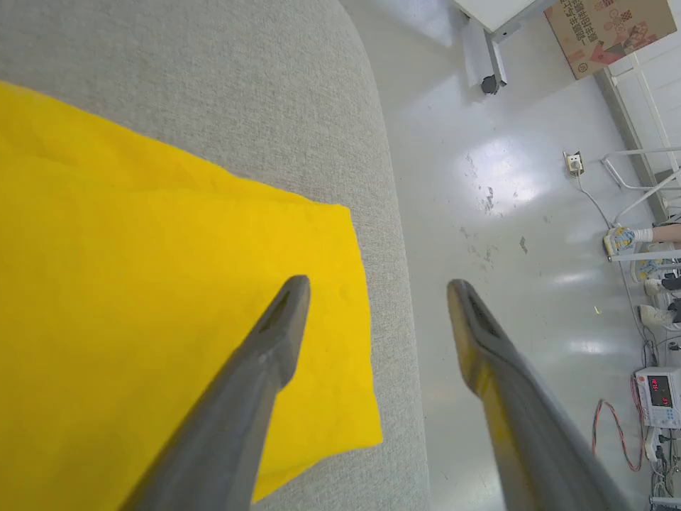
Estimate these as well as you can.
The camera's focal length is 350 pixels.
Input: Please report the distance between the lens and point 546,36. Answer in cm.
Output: 167.2 cm
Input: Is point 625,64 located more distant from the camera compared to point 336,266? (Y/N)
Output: Y
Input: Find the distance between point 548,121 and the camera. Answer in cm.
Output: 146.1 cm
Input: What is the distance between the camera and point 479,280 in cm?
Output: 95.4 cm
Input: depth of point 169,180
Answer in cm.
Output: 13.5 cm
